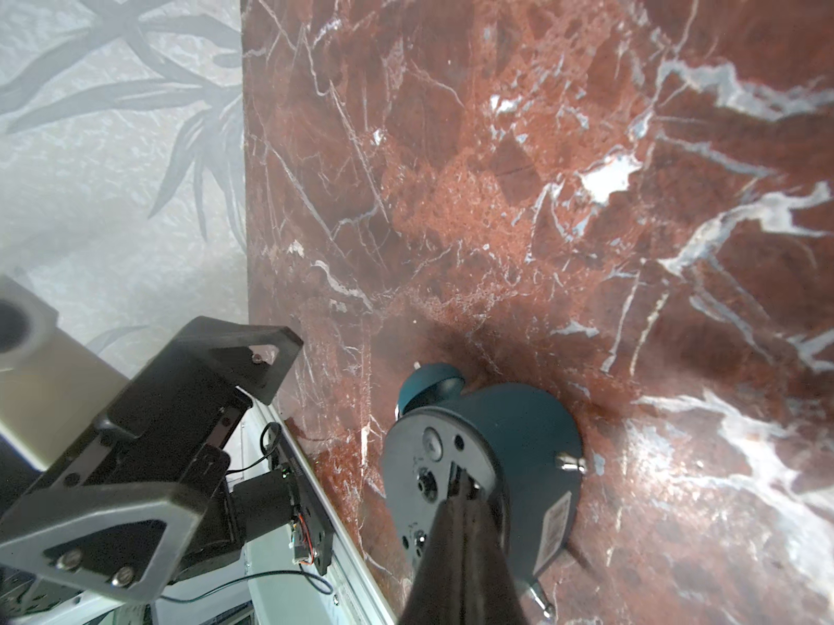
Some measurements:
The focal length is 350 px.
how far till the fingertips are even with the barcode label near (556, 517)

The approach-axis offset between the TCP and the barcode label near (556, 517) is 1.1 inches.

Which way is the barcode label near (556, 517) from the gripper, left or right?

Compared with the jaws, the barcode label near (556, 517) is off to the right.

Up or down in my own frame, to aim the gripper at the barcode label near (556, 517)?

For pointing at the barcode label near (556, 517), the required vertical shift in the gripper's own frame is down.

